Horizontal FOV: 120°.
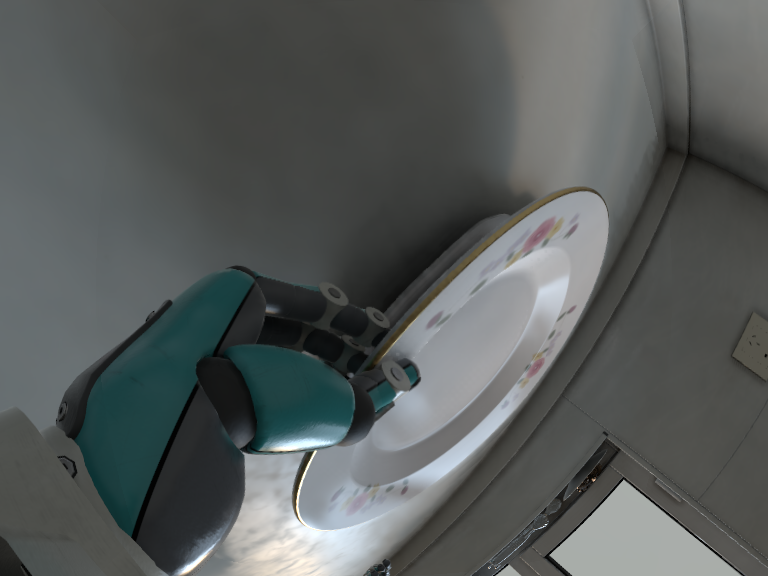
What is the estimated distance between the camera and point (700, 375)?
0.448 metres

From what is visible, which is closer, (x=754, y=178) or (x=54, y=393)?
(x=54, y=393)

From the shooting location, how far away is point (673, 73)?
35.0cm

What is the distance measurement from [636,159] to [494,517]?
2.334 ft

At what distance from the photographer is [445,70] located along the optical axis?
0.579ft

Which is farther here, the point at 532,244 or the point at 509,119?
the point at 509,119

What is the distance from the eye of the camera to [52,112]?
8.1 cm

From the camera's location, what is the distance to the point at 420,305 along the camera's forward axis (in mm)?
93

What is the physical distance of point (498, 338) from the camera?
0.206m

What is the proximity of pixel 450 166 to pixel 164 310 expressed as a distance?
0.630 ft

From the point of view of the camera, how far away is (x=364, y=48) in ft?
0.474

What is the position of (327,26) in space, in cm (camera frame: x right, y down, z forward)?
(-2.4, -11.3, 12.9)

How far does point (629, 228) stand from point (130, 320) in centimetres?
71.2

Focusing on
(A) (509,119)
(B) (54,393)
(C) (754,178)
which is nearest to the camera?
(B) (54,393)

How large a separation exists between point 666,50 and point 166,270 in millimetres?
604

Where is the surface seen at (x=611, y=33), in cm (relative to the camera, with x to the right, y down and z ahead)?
(22.6, -25.3, 25.2)

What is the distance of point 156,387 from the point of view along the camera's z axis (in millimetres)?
44

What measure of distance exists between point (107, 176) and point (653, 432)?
0.746 metres

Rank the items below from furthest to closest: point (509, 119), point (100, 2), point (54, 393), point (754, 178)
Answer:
1. point (754, 178)
2. point (509, 119)
3. point (54, 393)
4. point (100, 2)

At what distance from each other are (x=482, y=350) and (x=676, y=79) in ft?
1.748

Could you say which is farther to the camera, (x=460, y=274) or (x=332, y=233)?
(x=332, y=233)

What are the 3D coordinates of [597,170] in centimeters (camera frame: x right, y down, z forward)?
(24.4, -13.4, 35.6)

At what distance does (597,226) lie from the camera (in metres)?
0.166
